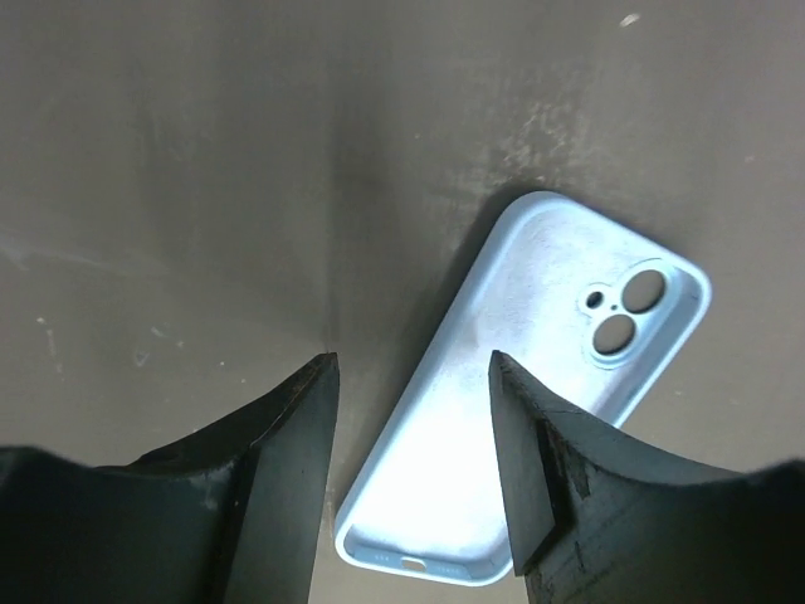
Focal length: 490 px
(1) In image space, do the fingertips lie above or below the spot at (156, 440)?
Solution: In the shot, the fingertips are above the spot at (156, 440).
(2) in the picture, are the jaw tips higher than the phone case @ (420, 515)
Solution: Yes.
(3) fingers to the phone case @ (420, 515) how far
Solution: I'd put it at 80 millimeters.
